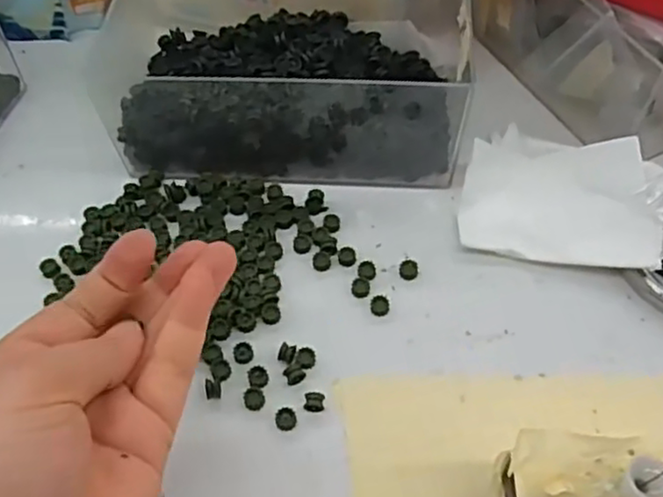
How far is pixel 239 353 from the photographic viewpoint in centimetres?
29.2

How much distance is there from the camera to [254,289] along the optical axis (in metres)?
0.309

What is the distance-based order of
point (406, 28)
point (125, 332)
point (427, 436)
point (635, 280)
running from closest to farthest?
1. point (125, 332)
2. point (427, 436)
3. point (635, 280)
4. point (406, 28)

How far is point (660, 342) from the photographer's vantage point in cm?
29.6

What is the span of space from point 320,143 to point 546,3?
0.138m

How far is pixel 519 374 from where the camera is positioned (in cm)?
28.9

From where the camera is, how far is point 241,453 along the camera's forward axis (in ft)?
0.884

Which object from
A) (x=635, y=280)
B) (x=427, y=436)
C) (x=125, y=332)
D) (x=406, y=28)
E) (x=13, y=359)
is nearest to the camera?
(x=13, y=359)

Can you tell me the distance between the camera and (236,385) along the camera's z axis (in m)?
0.288

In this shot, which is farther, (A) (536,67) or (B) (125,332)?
(A) (536,67)

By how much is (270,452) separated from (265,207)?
12.2 cm

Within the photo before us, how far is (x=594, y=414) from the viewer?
0.910 feet

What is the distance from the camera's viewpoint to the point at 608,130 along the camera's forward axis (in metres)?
0.341

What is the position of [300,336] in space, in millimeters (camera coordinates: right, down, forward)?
(-14, 39, 298)

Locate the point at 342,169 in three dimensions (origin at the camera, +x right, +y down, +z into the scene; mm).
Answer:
(6, -42, 354)

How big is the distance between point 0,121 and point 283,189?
0.569ft

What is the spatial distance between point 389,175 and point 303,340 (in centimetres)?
10.4

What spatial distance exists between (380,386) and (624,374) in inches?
4.08

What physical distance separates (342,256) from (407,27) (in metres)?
0.138

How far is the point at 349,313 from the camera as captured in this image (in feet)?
1.005

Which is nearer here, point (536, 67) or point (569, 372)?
point (569, 372)

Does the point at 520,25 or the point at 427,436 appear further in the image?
the point at 520,25

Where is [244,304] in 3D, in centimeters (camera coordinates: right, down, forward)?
(-4.0, 2.5, 30.4)
